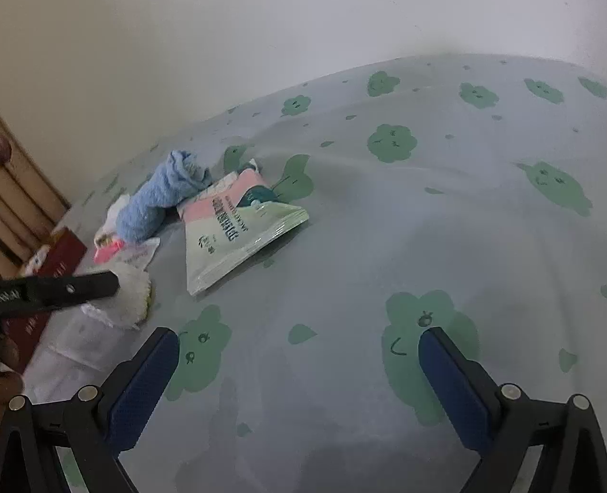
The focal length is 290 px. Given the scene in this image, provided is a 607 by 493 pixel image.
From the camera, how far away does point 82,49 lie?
0.381 m

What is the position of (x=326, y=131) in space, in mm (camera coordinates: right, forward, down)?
(25, 296, -122)

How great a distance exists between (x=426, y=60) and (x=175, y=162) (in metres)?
0.361

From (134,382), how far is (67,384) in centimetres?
22.3

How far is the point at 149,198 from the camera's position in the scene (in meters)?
0.258

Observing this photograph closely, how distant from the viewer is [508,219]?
14.2 centimetres

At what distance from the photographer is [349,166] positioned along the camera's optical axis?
9.14 inches

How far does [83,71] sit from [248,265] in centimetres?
64.0

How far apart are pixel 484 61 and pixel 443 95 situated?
14.0 cm

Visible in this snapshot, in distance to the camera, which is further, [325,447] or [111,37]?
[111,37]

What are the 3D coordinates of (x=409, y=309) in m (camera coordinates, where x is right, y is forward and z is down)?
(0.052, 0.135, 0.031)

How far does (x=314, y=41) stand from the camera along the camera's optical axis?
0.370m

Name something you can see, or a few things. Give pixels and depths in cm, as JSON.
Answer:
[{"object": "blue towel", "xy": [157, 203], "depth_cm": 26.1}, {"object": "wipes", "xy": [234, 227], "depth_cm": 19.3}, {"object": "slipper", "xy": [133, 294], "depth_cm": 20.5}]

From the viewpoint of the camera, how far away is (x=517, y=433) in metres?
0.045

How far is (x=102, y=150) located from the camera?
60.8 centimetres

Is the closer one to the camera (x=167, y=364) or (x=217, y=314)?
(x=167, y=364)

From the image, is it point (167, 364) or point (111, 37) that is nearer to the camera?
point (167, 364)

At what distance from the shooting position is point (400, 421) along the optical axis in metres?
0.102
